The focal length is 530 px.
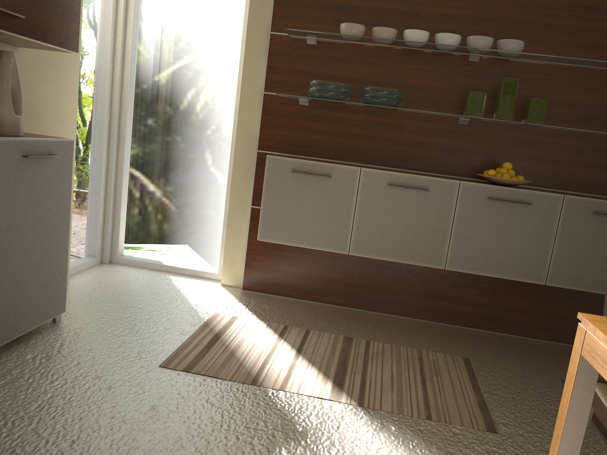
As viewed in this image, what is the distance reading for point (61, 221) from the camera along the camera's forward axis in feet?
9.15

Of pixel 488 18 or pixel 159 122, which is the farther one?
pixel 159 122

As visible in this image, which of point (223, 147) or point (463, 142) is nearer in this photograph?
point (463, 142)

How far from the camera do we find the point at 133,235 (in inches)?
164

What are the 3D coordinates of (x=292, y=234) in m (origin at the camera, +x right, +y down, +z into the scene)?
(-0.07, 0.04, 3.45)

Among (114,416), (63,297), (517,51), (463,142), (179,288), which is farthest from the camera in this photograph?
(179,288)

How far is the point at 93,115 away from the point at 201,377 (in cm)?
223

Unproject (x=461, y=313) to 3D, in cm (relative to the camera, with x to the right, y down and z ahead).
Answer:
(112, 61, 371)

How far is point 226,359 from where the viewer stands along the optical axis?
273 centimetres

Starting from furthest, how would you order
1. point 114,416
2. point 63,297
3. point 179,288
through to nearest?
point 179,288, point 63,297, point 114,416

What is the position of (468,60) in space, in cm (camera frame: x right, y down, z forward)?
(108, -110, 345)

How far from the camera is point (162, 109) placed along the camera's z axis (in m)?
3.97

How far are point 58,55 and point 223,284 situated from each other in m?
1.89

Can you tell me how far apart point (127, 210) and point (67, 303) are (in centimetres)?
109

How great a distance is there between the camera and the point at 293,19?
11.7ft

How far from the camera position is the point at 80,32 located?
10.8 feet

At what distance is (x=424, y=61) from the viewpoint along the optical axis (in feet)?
11.5

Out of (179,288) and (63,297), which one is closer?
(63,297)

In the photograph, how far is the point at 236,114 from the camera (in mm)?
3877

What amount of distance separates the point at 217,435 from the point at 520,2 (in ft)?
10.2

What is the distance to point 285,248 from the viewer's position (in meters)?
3.83

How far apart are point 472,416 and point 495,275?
3.63ft

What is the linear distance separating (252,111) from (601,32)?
7.61 ft
